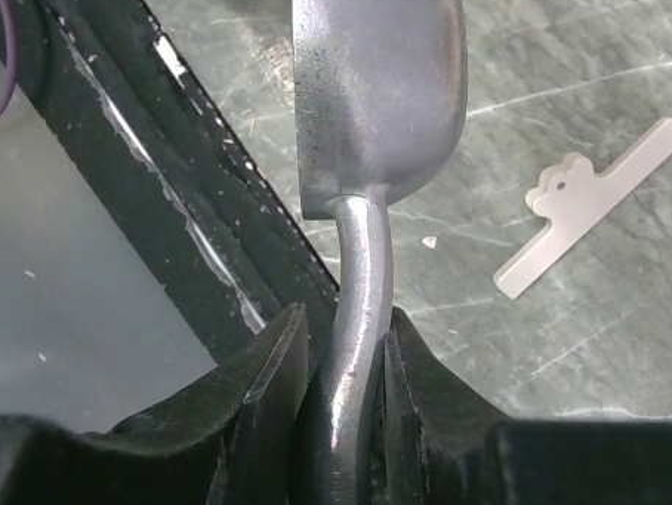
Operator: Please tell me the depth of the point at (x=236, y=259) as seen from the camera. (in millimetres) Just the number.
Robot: 435
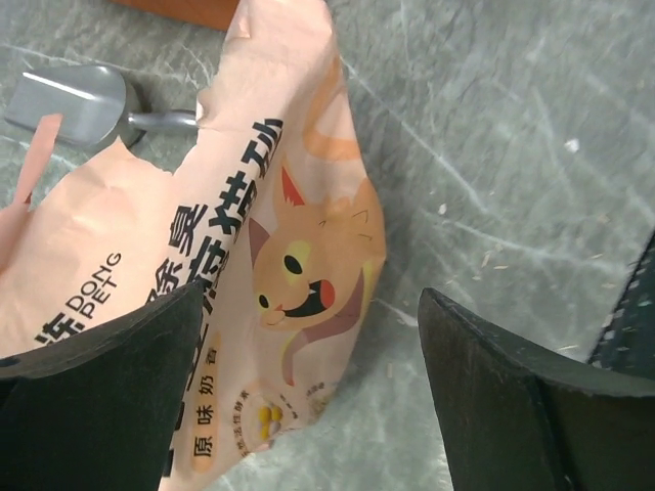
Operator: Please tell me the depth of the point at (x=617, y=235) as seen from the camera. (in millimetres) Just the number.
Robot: 279
